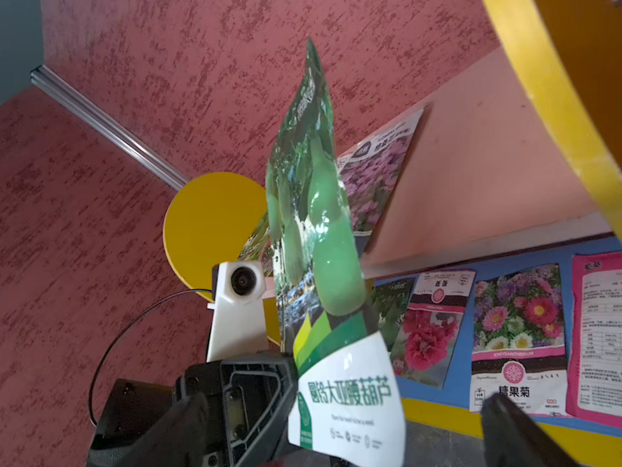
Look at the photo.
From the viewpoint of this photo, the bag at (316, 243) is 6.3in away.
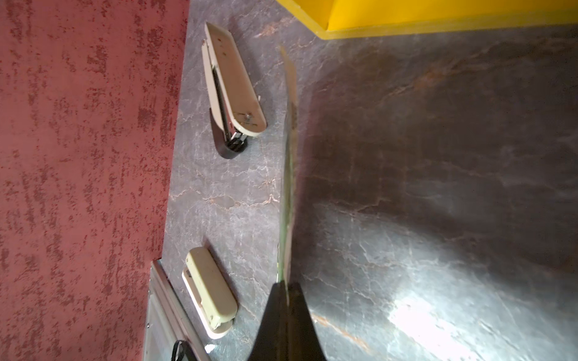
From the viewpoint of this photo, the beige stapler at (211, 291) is 9.8in away.
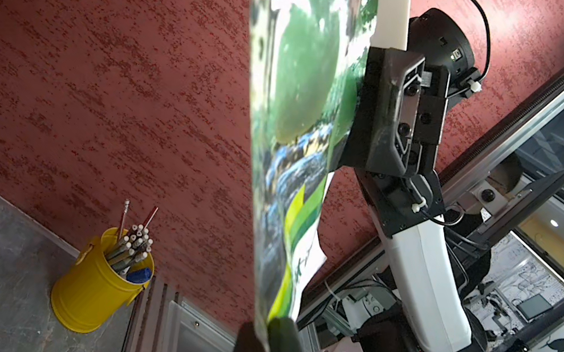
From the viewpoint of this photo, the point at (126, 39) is 22.5in away.
